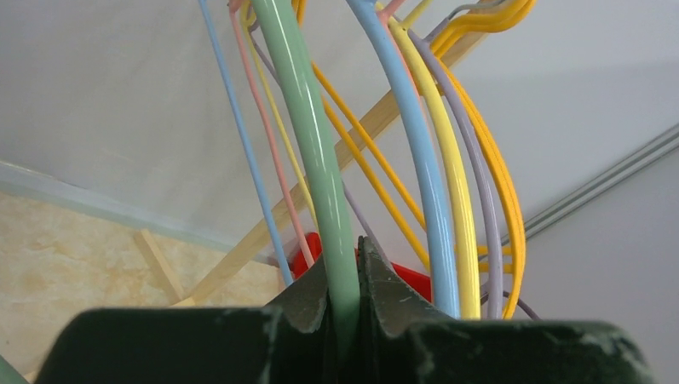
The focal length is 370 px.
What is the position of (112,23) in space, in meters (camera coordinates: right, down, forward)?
(-0.248, -0.185, 0.410)

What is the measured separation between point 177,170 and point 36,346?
0.888ft

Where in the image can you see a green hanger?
(312, 137)

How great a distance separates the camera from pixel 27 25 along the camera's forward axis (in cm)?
39.5

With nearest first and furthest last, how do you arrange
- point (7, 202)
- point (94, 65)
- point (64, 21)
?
point (64, 21)
point (94, 65)
point (7, 202)

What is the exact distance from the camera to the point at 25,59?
16.35 inches

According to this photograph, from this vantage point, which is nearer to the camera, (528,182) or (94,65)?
(94,65)

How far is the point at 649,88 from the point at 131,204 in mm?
899

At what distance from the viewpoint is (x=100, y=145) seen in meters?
0.507

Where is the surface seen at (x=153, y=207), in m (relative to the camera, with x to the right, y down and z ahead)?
(-0.300, 0.025, 0.602)

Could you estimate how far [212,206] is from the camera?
633 mm

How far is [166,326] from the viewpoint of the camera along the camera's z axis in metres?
0.034

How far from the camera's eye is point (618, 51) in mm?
561

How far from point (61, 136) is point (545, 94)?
718 millimetres

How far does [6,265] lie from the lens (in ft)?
1.418

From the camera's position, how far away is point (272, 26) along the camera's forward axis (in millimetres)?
77

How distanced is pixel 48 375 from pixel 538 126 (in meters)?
0.736

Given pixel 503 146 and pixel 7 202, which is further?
pixel 503 146
